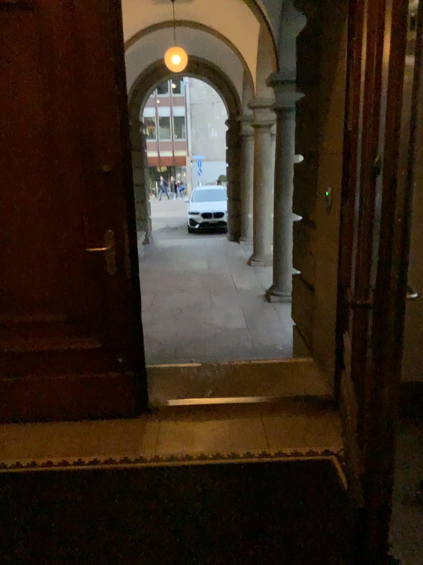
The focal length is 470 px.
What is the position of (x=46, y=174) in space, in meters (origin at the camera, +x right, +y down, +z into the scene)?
(-0.87, -0.54, 2.48)

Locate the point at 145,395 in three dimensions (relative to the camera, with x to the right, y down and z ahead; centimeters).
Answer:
(-41, 74, 291)

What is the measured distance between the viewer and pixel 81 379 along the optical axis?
2.73 meters

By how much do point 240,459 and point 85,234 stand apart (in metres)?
1.43

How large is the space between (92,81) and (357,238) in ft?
4.98

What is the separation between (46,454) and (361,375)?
65.4 inches

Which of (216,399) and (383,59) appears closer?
(383,59)

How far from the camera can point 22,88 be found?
2.38m

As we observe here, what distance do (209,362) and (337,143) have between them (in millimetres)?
1707

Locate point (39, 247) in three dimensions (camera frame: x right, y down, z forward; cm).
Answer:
(-94, -16, 258)

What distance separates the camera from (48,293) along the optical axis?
2639 mm

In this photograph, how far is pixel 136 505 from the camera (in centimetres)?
205

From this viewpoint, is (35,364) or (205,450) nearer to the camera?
(205,450)

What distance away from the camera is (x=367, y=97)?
163cm

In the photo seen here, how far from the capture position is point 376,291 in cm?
142

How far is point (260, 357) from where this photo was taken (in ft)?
11.4

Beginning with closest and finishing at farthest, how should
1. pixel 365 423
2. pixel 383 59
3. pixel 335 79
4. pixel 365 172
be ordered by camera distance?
pixel 383 59
pixel 365 423
pixel 365 172
pixel 335 79

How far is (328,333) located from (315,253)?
1.84ft

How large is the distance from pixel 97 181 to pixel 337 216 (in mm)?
1264

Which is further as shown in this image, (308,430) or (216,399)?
(216,399)

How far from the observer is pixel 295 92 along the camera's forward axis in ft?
13.1

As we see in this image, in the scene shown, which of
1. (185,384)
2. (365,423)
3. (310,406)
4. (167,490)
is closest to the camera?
(365,423)

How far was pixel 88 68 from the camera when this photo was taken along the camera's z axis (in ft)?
7.68
